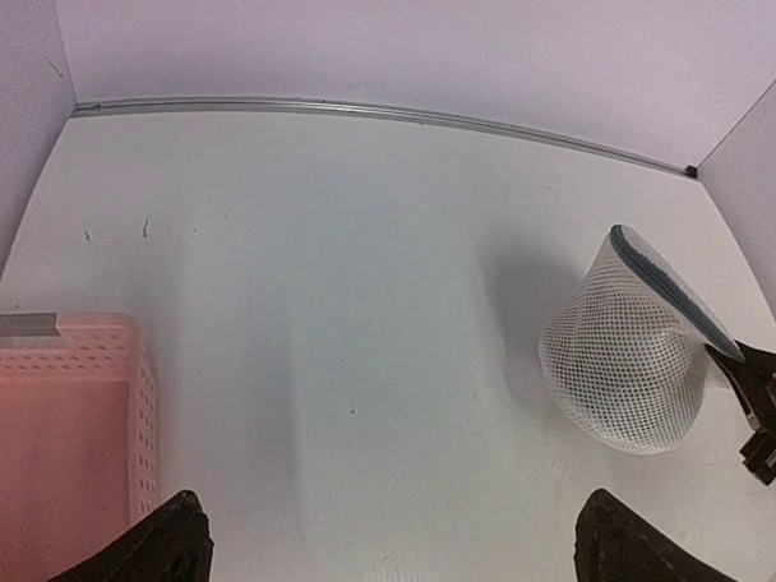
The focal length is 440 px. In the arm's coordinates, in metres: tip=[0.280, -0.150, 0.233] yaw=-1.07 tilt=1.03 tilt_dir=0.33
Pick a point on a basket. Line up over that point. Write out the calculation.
Basket: at (70, 434)
Where the gripper would land: (309, 536)
Error right in the picture ~ -0.197 m
Error up in the picture ~ 0.047 m
Picture right, in the arm's axes = (cos(yaw), sin(yaw)) = (cos(-1.07), sin(-1.07)) = (0.480, -0.877)
Picture up, in the arm's axes = (-sin(yaw), cos(yaw)) = (0.877, 0.480)
Move = error right * picture right + error up * picture up = -0.197 * (0.480, -0.877) + 0.047 * (0.877, 0.480) = (-0.053, 0.195) m
Goal = tip + move = (0.280, -0.150) + (-0.053, 0.195) = (0.227, 0.045) m
Length of the move = sqrt((-0.053)**2 + 0.195**2) = 0.202 m
Already lined up (within 0.02 m)? 0.202 >= 0.02, so no
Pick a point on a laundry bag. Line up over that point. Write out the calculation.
Laundry bag: at (626, 364)
Where the gripper would land: (309, 536)
Error right in the picture ~ 0.198 m
Error up in the picture ~ 0.106 m
Picture right, in the arm's axes = (cos(yaw), sin(yaw)) = (cos(-1.07), sin(-1.07)) = (0.480, -0.877)
Picture up, in the arm's axes = (-sin(yaw), cos(yaw)) = (0.877, 0.480)
Move = error right * picture right + error up * picture up = 0.198 * (0.480, -0.877) + 0.106 * (0.877, 0.480) = (0.188, -0.123) m
Goal = tip + move = (0.280, -0.150) + (0.188, -0.123) = (0.468, -0.273) m
Length of the move = sqrt(0.188**2 + (-0.123)**2) = 0.225 m
Already lined up (within 0.02 m)? 0.225 >= 0.02, so no
